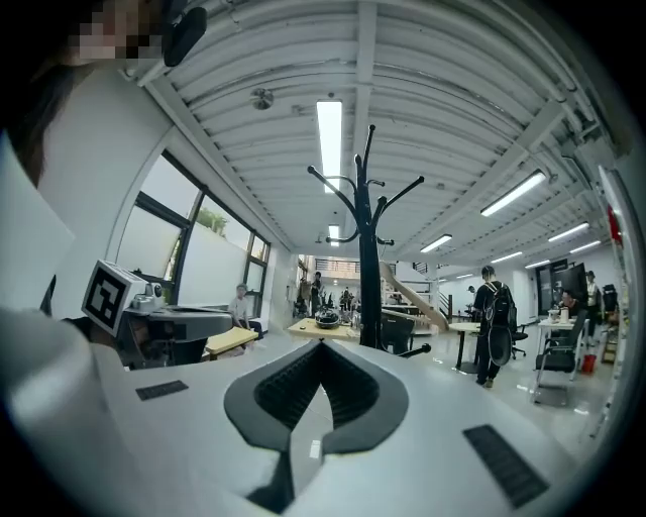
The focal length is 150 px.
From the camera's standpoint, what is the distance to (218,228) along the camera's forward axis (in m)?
2.447

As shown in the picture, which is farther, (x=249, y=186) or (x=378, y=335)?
(x=249, y=186)

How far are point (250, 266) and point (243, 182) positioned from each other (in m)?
2.000

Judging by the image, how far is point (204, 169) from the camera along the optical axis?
1.657 metres

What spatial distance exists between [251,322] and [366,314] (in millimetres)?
3134

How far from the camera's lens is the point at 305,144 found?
1615 mm

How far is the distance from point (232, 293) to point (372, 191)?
338.1 centimetres

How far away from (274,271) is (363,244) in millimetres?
4118

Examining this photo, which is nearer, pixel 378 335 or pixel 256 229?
pixel 378 335

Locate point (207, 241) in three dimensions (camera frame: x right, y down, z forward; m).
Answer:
(-1.951, -0.337, 2.211)

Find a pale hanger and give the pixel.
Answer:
[435,317]

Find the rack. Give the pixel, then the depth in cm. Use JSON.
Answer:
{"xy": [367, 264], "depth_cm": 38.4}

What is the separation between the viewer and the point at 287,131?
56.63 inches

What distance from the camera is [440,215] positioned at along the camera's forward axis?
2.595m

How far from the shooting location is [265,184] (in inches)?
94.22

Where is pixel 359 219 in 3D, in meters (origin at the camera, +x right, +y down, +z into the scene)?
(0.107, -0.123, 0.431)

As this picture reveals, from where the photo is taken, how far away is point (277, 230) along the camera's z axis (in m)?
3.905

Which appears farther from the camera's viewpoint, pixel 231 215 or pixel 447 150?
pixel 231 215

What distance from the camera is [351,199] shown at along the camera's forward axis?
2.346 m
